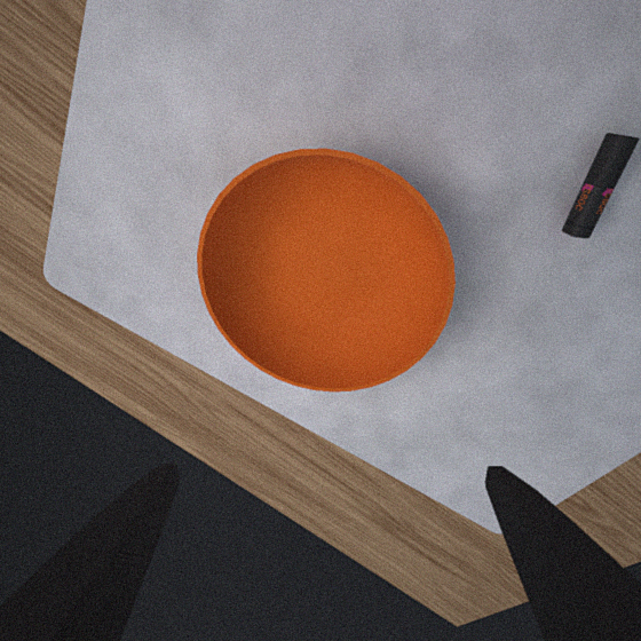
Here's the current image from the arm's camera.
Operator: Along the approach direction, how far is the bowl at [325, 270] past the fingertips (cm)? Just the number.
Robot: 17.3
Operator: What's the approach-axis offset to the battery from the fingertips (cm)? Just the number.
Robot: 13.3
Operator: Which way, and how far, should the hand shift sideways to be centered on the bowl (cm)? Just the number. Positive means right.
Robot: -0.3
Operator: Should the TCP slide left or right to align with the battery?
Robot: right
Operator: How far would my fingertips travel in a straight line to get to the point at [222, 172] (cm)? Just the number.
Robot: 20.4
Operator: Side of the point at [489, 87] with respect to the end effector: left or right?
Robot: right
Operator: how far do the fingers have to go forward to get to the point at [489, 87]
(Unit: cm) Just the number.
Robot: 14.9
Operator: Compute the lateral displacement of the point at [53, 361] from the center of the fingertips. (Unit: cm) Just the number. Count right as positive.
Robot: -24.8
